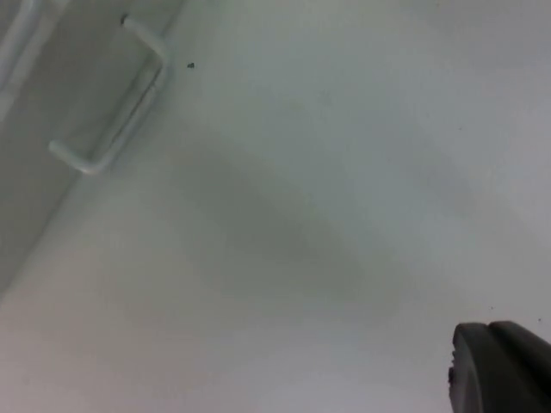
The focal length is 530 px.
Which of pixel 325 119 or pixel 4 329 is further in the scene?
pixel 4 329

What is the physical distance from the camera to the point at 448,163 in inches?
10.05

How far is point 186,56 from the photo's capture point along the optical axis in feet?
0.911

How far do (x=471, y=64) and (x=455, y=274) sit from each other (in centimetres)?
10.0

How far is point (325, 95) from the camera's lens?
10.42 inches

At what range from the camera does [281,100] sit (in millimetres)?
270

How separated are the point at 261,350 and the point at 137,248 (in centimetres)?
8.9

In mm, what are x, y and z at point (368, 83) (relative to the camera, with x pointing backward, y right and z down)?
(-259, 44, -65)

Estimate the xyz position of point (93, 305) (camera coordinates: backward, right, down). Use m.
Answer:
(-0.302, -0.105, 0.051)

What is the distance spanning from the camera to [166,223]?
0.948 feet

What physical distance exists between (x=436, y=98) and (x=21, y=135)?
0.608 feet

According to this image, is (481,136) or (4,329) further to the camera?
(4,329)

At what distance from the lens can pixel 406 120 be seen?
257 mm

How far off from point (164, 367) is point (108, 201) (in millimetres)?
98

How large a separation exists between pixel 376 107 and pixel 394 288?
0.091 m

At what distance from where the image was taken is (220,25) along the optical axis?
272 millimetres

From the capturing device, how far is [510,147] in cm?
24.8

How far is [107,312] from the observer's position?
0.987ft

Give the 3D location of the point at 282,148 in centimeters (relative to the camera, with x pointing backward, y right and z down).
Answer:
(-27.2, 0.2, -3.5)

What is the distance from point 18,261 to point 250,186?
5.39 inches
